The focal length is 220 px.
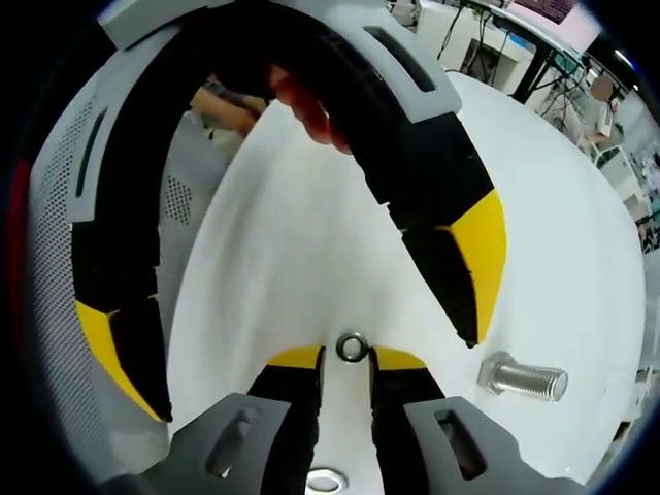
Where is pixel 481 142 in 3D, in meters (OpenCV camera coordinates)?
(0.149, -0.115, 0.173)

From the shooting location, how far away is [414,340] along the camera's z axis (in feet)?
0.400

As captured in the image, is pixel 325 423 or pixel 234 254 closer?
pixel 325 423

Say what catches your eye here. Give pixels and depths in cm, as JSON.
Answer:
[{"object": "small washer", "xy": [353, 347], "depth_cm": 12.2}]

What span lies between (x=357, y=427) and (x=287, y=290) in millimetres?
101

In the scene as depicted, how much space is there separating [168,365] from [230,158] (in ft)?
0.600

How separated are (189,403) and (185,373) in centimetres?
2.6

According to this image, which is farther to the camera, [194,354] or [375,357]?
[194,354]

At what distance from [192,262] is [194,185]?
6.7cm

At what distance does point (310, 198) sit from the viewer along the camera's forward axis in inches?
5.91

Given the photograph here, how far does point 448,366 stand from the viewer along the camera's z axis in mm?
116

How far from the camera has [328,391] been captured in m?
0.113

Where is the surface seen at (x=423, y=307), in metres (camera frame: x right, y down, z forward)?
(0.053, 0.035, 0.128)

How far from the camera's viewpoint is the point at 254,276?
0.440ft

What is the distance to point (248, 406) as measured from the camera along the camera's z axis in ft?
0.172

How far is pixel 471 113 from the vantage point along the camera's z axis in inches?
7.42

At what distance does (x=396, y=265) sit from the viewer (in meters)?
0.136

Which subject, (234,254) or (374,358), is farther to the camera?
(234,254)
